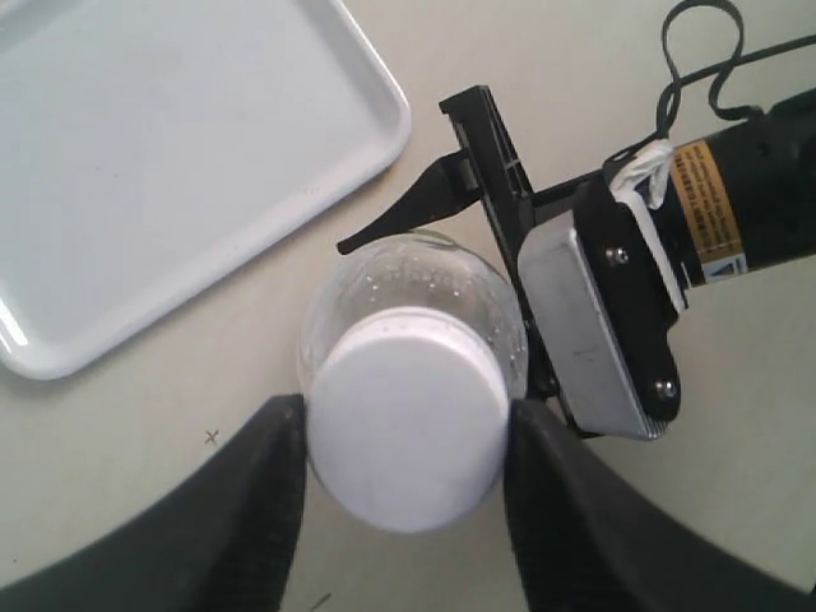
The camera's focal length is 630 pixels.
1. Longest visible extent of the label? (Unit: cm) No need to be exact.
5
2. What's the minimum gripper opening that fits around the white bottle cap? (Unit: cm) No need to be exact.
4
